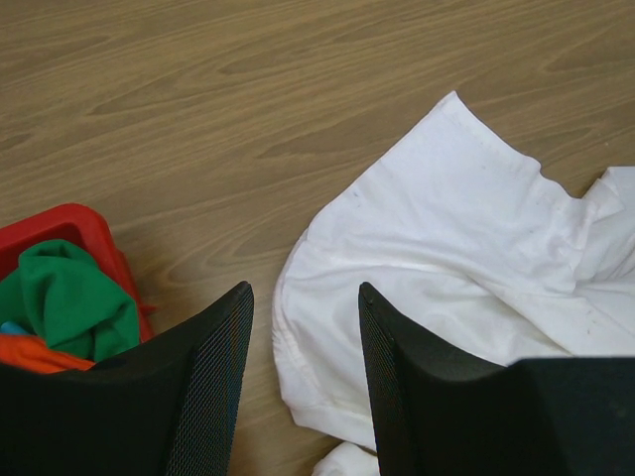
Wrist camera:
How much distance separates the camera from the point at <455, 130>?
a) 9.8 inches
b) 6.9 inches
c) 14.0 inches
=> c
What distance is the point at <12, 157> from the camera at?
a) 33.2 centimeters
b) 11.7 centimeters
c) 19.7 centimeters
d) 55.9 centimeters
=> a
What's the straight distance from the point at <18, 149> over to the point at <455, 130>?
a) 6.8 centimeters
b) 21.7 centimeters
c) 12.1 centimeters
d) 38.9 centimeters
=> d
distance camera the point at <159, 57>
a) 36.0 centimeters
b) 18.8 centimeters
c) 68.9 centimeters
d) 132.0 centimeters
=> a
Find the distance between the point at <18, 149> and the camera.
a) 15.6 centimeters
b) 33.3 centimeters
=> b
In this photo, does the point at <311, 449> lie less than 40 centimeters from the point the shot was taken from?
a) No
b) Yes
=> b
